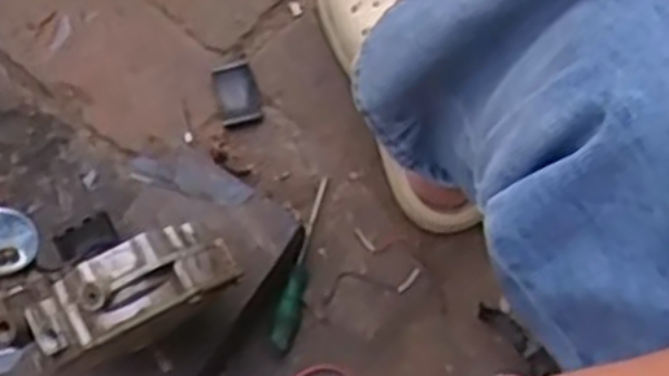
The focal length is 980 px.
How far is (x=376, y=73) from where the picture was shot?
61.6cm

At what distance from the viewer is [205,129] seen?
2.732 ft

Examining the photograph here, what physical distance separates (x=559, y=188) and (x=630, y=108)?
0.047 meters

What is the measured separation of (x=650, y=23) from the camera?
1.135ft

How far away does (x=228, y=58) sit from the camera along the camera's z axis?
835 mm

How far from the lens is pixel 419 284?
0.796 metres

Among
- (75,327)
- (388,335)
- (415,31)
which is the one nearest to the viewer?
(415,31)

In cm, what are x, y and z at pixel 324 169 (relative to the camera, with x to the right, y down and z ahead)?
(-0.8, -1.6, 81.0)

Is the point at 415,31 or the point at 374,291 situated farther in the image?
the point at 374,291

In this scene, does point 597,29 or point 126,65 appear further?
point 126,65

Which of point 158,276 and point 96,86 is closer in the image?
point 158,276

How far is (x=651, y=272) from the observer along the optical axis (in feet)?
1.176

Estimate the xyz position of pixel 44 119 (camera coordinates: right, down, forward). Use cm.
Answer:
(-24.7, -5.9, 84.6)

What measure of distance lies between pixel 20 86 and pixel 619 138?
0.629m

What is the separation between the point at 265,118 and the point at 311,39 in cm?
7.8

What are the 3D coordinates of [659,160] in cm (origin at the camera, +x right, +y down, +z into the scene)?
(11.3, -1.0, 33.9)

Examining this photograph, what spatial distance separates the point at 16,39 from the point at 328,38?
0.273 meters

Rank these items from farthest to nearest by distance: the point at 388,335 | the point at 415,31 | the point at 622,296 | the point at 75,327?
the point at 388,335 → the point at 75,327 → the point at 415,31 → the point at 622,296

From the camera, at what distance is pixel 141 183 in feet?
2.445

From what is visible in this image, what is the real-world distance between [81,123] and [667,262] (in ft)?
1.971

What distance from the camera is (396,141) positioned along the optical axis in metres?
0.657

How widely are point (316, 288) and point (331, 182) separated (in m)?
0.087

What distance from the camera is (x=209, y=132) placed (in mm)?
832
